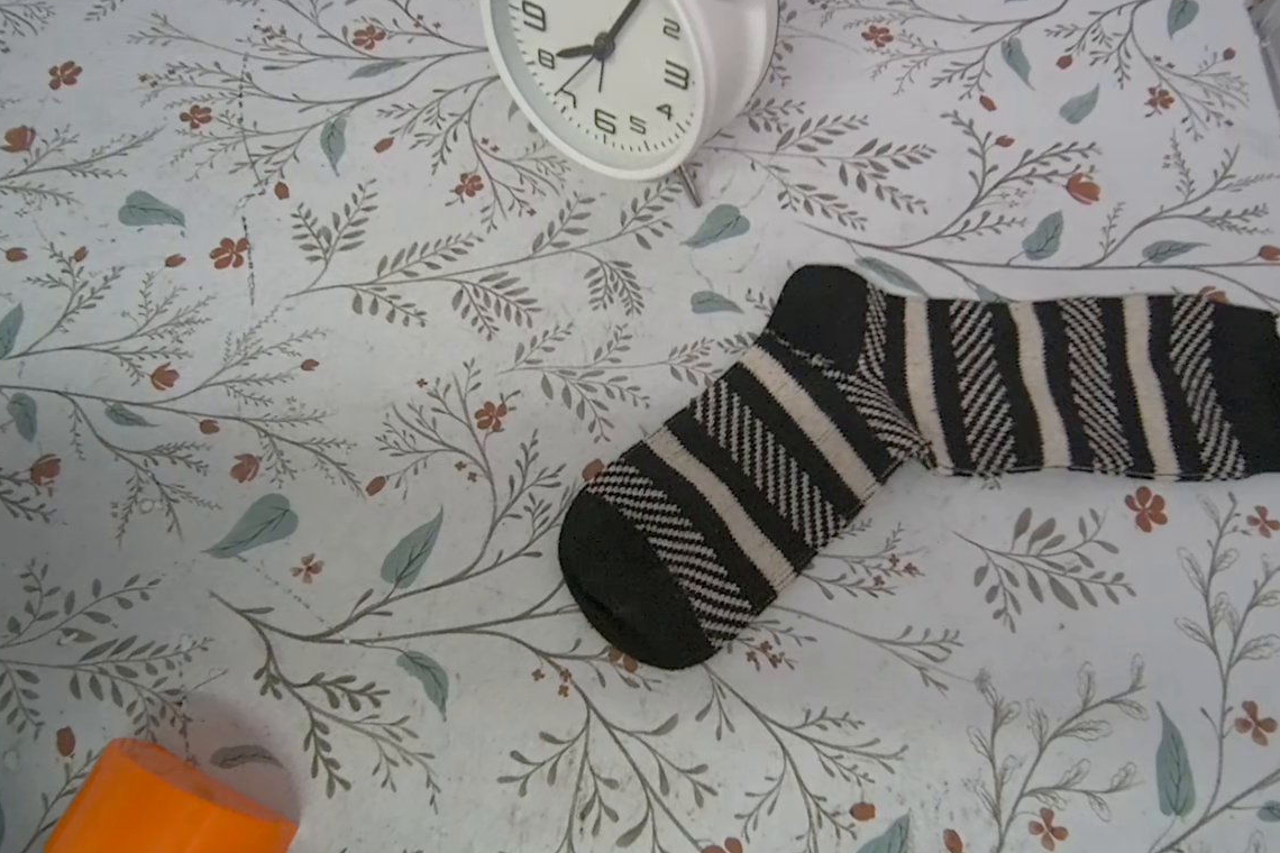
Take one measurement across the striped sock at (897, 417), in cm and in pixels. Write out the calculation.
Physical size ≈ 30.0 cm
Edges: (563, 525), (1246, 306)
Size in the image = sqrt((1246 - 563)^2 + (525 - 306)^2) = 717 px
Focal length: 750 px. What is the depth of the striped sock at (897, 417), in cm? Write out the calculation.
Depth = focal length * physical size / size in the image = 750 * 30.0 / 717 = 31.4 cm
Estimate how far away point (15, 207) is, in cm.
34.1
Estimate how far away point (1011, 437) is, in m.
0.300
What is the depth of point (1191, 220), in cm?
35.1
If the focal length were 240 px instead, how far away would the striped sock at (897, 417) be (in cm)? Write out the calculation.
Depth = focal length * physical size / size in the image = 240 * 30.0 / 717 = 10.0 cm
